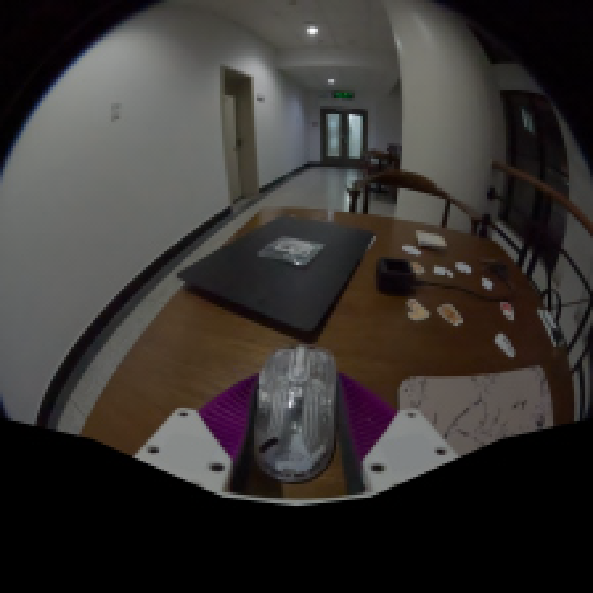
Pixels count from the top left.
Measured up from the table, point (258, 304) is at 1.5 centimeters.
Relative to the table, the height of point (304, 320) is 1.5 centimeters.
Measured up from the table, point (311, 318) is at 1.5 centimeters.
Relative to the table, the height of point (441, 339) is 0.0 centimeters.
